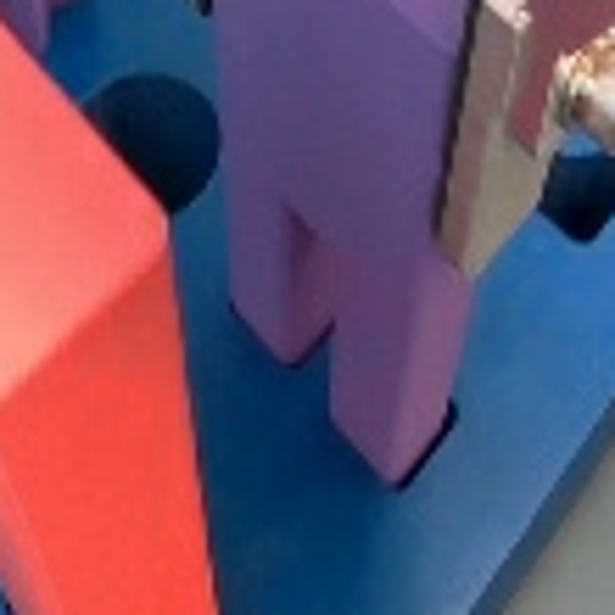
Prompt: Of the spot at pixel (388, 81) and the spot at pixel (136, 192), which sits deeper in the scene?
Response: The spot at pixel (388, 81)

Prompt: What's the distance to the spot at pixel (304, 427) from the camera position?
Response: 19.7 cm

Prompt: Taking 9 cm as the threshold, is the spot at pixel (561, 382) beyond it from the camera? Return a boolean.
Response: True

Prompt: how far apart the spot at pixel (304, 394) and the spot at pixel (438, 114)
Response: 8.2 cm

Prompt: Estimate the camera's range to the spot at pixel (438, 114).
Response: 13.1 cm

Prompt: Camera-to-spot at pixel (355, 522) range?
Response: 18.8 cm

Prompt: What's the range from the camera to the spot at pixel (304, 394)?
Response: 20.1 cm

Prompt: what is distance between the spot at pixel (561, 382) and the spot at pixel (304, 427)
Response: 6.0 cm

